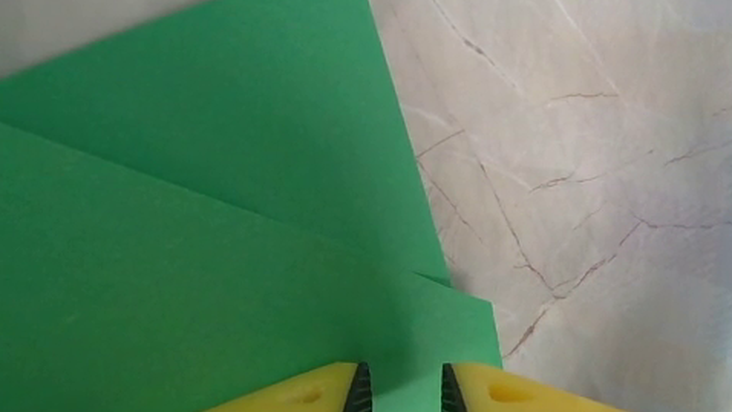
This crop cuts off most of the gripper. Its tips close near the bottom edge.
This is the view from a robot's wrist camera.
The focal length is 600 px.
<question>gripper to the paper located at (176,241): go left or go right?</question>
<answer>left</answer>
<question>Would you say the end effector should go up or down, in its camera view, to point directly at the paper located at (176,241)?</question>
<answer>up</answer>
